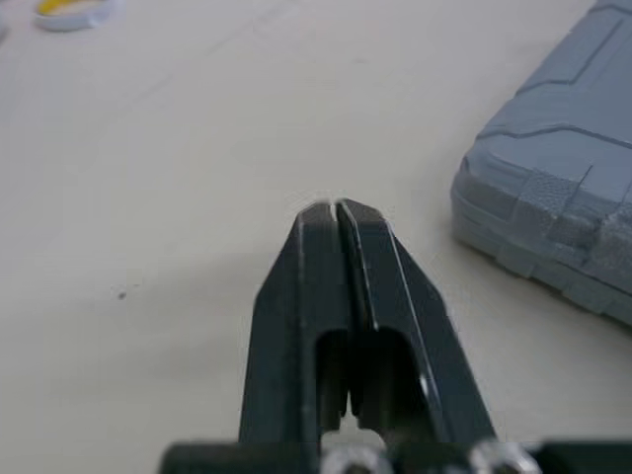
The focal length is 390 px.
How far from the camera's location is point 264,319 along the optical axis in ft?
0.202

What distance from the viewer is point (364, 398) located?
0.215 ft

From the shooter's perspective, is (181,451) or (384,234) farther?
(384,234)

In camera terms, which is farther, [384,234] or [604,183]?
[604,183]

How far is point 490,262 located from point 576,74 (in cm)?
8.5

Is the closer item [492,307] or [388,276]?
[388,276]

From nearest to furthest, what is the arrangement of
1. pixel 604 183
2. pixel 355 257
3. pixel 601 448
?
pixel 601 448
pixel 355 257
pixel 604 183

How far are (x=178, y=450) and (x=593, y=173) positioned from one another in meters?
0.133

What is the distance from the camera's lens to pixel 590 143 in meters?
0.127

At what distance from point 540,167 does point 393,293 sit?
91 mm

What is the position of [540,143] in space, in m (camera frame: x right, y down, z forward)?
(0.076, -0.031, 0.131)

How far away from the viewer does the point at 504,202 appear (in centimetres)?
12.7

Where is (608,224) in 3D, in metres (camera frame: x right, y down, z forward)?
(0.085, -0.003, 0.111)

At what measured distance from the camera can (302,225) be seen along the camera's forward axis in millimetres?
73

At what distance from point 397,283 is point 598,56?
16.5 cm

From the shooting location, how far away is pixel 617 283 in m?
0.116

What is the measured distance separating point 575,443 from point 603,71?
16.2cm

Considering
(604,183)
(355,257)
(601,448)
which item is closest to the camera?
(601,448)

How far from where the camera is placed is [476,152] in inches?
5.33

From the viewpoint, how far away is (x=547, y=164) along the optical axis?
0.124 meters

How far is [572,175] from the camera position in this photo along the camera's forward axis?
0.392 ft

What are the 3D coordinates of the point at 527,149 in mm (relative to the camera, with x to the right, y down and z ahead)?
(71, -29, 130)

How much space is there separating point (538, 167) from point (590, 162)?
16 mm
